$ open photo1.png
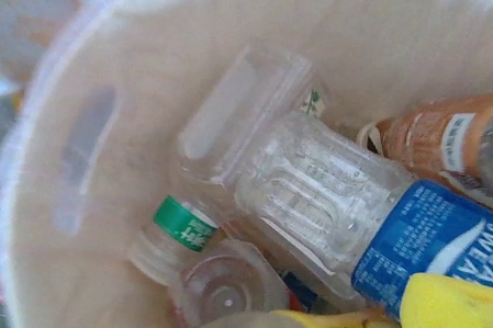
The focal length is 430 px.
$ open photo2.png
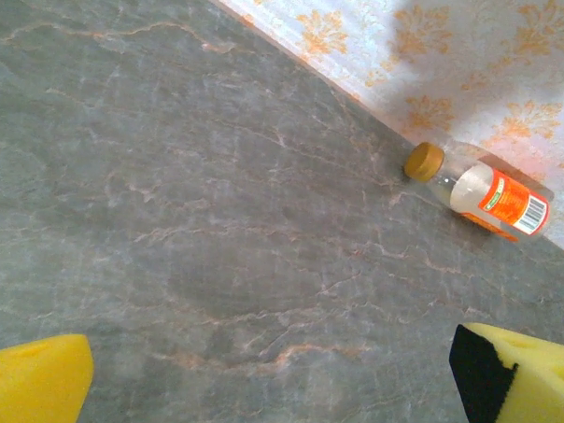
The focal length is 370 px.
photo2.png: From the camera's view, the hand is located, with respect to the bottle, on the left.
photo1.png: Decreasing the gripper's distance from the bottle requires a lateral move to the right.
